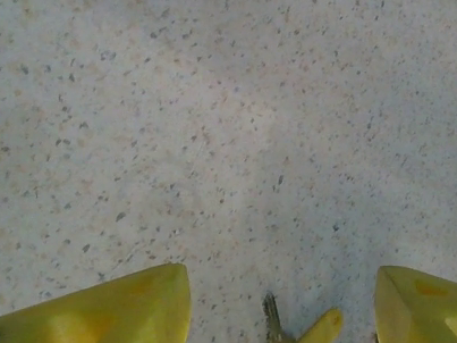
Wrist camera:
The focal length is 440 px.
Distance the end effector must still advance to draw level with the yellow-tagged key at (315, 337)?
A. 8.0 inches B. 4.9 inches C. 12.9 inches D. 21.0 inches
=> B.
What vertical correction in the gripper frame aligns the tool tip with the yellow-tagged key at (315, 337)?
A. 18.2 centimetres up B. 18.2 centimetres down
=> B.
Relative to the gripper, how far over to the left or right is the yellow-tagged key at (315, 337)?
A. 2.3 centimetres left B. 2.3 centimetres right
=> B.
